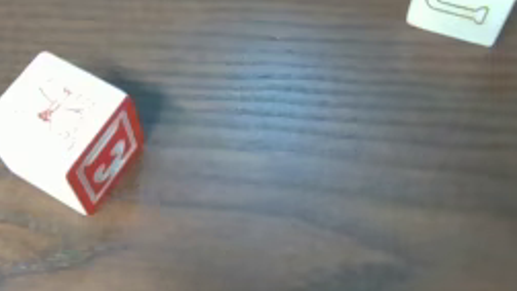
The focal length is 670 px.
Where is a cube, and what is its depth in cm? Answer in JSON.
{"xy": [58, 128], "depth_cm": 17.9}
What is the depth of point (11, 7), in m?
0.24
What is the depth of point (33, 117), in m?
0.18
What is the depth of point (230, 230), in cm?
19.4
